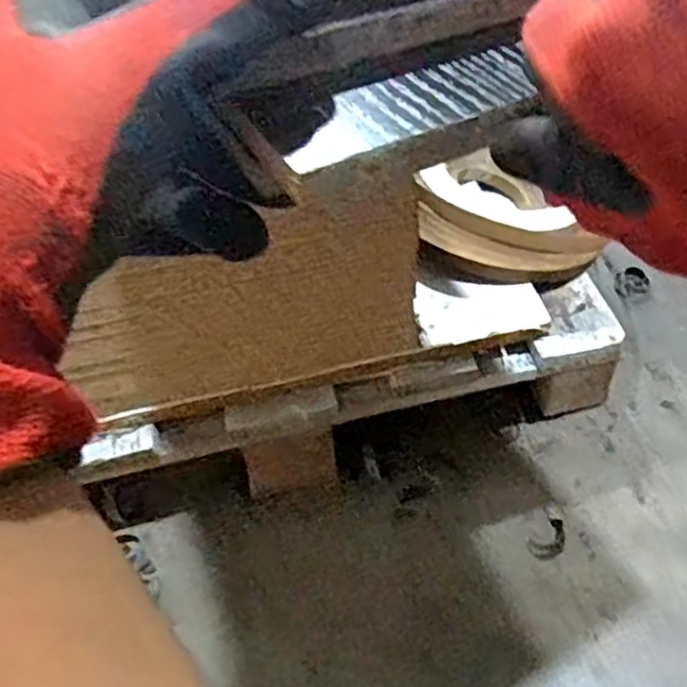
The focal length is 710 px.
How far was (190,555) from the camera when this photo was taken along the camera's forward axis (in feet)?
2.57

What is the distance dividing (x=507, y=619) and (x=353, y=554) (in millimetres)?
175

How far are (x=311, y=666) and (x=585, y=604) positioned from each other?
27.6 centimetres

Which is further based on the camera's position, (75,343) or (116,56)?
(75,343)

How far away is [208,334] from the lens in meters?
0.69

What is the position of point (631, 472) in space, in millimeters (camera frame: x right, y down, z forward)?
(332, 149, 774)

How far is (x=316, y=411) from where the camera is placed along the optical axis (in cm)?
75.8

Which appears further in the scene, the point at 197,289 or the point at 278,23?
the point at 197,289

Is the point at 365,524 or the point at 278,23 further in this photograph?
the point at 365,524

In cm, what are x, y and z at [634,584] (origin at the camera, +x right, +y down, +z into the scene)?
(30.0, 25.0, 69.1)

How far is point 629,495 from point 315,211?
46.3cm

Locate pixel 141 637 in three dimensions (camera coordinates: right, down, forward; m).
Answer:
(-0.054, 0.081, 0.208)

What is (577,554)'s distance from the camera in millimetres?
720

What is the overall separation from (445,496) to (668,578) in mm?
250

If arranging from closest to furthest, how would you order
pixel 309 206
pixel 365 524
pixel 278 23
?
pixel 278 23
pixel 309 206
pixel 365 524

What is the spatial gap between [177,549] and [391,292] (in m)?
0.36

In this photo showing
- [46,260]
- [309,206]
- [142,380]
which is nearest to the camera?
[46,260]

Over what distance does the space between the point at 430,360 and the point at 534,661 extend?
314 mm

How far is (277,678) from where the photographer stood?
694mm

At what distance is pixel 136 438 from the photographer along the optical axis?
2.409ft

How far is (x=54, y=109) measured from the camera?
17.3 centimetres

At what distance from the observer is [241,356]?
708 mm

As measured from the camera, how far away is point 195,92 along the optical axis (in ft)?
0.63
